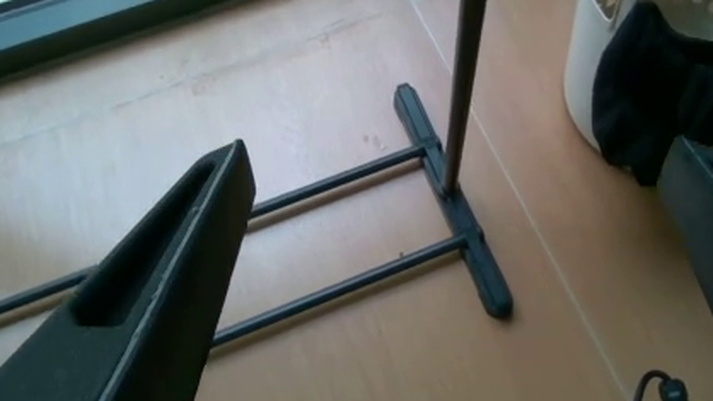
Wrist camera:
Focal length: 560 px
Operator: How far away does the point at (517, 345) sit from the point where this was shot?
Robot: Close to 78.4 centimetres.
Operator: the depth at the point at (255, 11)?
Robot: 106.6 centimetres.
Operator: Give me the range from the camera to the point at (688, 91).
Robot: I'd estimate 56.6 centimetres.
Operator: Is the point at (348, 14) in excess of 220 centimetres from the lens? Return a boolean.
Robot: False
